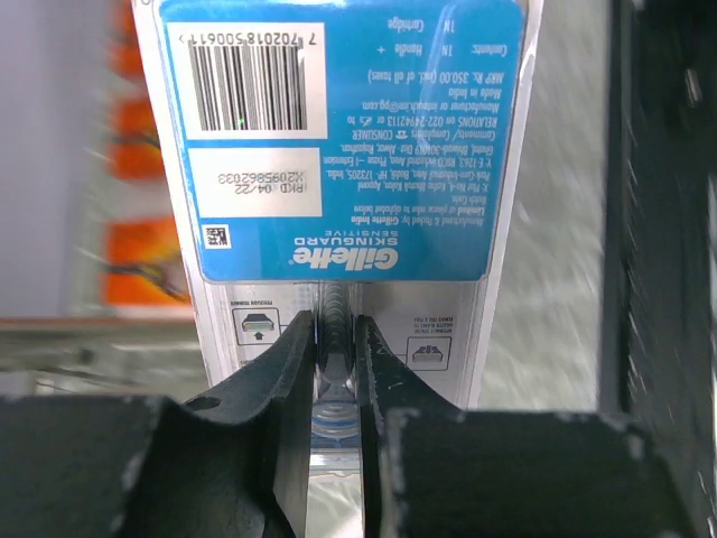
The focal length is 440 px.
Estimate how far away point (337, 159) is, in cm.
12.9
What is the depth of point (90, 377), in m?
0.630
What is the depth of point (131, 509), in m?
0.032
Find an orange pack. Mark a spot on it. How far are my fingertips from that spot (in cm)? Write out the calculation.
Where the fingertips would meet: pixel (339, 324), depth ~ 14.9 cm
Orange pack: pixel (146, 268), depth ~ 49.8 cm
Forward = object depth - fingertip depth = 49.8 - 14.9 = 34.9 cm
Right of the fingertips ~ -23.5 cm
Down from the fingertips ~ -2.2 cm
Straight-line distance = sqrt(forward**2 + right**2 + down**2) = sqrt(34.9**2 + (-23.5)**2 + (-2.2)**2) = 42.1 cm
